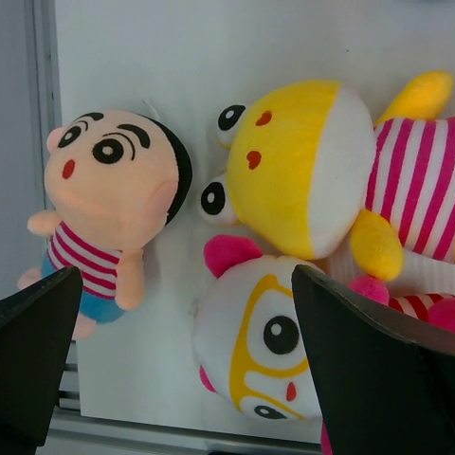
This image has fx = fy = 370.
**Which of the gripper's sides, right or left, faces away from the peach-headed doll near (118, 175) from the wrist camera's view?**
right

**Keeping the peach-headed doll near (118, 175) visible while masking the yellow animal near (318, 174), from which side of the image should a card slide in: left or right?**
right

